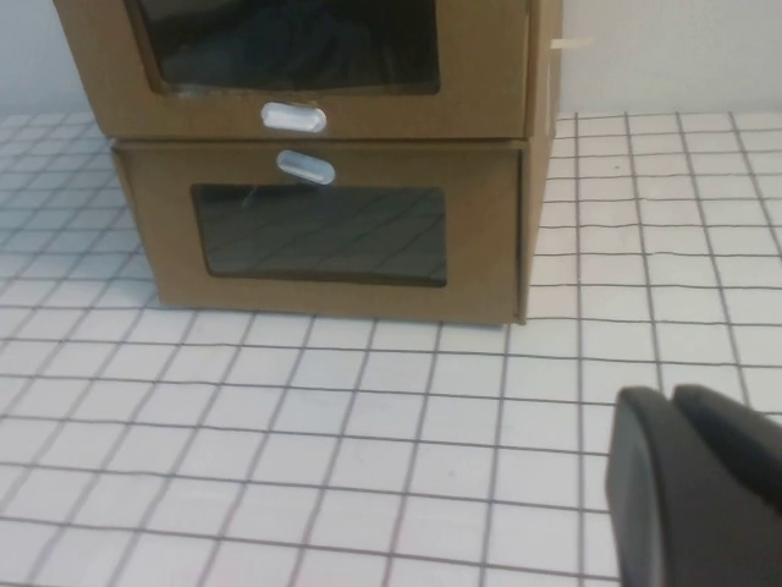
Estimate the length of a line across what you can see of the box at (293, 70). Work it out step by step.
True size ≈ 26.9 cm
Edges: (80, 70), (526, 70)
Size in the image = 526 − 80 = 446 px
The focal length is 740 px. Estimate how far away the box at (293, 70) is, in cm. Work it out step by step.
Distance from the camera = focal length × true size ÷ size in the image = 740 × 26.9 ÷ 446 = 44.6 cm
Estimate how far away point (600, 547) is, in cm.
38.2
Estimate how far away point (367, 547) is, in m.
0.397
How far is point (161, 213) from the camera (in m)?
0.526
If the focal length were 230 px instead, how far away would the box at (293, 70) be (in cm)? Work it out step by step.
Distance from the camera = focal length × true size ÷ size in the image = 230 × 26.9 ÷ 446 = 13.9 cm
